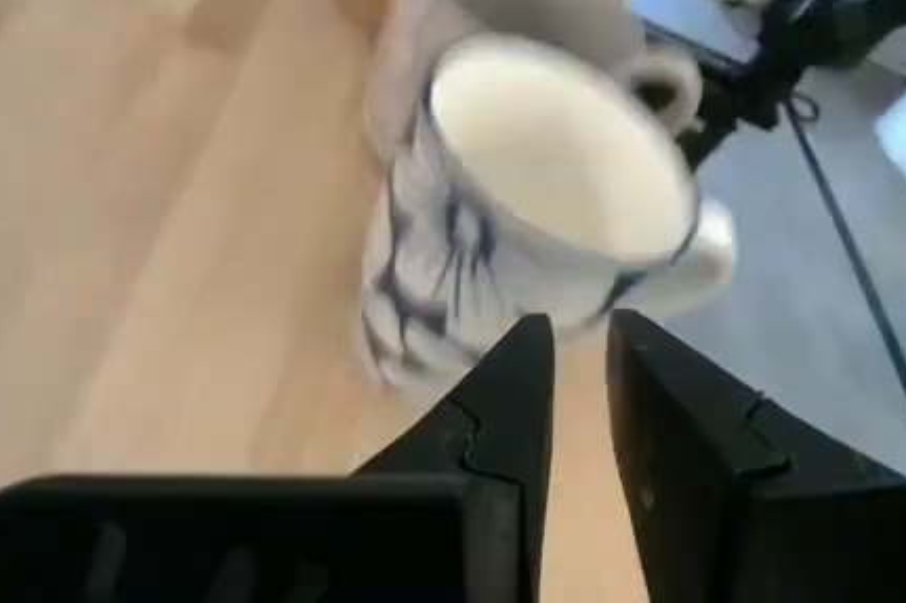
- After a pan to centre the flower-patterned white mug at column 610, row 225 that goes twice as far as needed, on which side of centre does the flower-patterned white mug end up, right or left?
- left
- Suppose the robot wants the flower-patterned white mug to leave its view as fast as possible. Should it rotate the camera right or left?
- left
